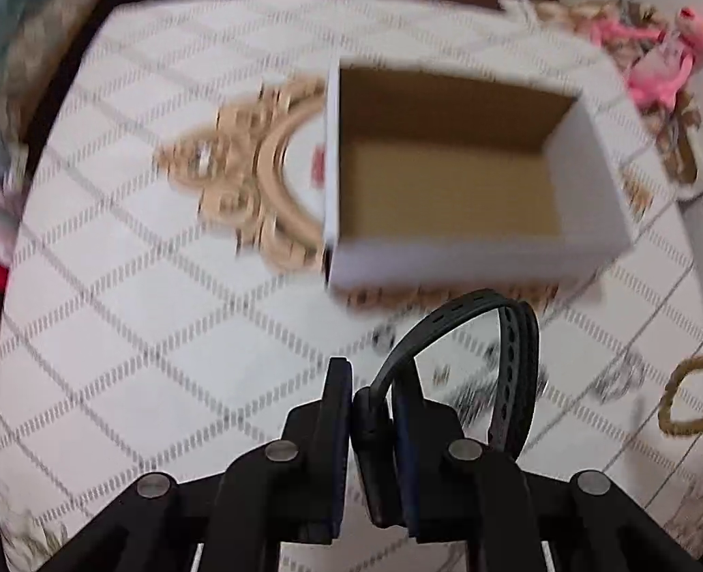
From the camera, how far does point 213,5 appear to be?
1.095 feet

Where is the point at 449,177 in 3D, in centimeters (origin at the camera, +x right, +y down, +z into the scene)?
(7.0, -7.8, 28.8)

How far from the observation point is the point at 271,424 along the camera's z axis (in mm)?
231

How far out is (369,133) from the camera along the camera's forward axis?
288mm

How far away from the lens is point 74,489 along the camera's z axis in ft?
0.661

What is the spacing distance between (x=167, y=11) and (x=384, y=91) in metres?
0.271

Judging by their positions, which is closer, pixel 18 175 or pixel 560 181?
pixel 560 181

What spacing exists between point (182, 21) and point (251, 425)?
0.364 meters

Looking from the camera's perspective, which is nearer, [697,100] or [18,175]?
[18,175]

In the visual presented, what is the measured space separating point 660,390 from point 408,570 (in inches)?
9.07

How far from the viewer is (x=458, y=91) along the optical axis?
0.250m

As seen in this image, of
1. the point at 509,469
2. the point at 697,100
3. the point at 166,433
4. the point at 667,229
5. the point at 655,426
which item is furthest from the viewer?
the point at 697,100

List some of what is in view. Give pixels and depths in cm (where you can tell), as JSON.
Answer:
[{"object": "black watch", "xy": [502, 363]}, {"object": "tabletop", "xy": [147, 315], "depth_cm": 24.2}, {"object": "open cardboard box", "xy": [468, 261], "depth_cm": 21.7}]

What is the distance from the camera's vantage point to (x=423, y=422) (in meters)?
0.088

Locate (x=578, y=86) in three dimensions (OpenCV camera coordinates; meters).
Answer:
(0.231, -0.201, 0.345)

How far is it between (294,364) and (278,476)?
0.576 ft

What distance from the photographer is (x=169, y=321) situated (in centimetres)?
24.3

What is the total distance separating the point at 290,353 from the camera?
0.805 ft
